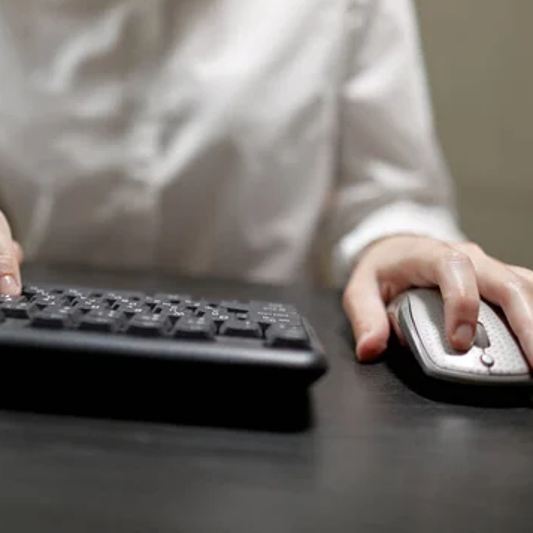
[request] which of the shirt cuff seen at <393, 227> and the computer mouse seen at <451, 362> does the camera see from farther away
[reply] the shirt cuff
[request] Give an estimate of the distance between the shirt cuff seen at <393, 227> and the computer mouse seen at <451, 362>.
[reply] 26.1 cm
